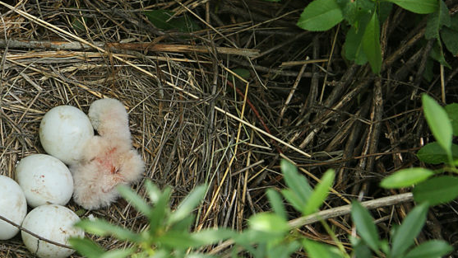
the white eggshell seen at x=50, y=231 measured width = 4.2 centimetres
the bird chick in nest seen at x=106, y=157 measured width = 4.9 centimetres
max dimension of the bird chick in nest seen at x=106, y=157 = 8.7 centimetres
